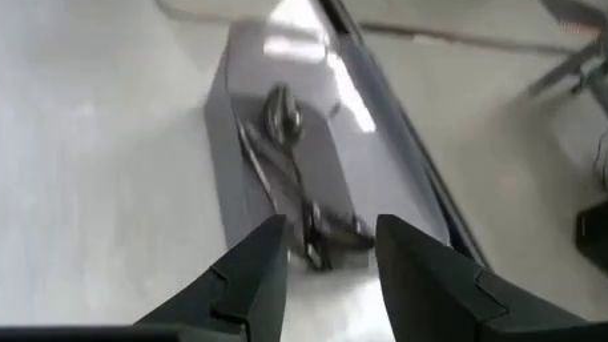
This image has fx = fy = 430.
nearest pick (point (11, 5), point (411, 63)): point (11, 5)
point (369, 274) z distance from camera (centimeters): 36
point (397, 316) → point (544, 41) length (centimeters): 379
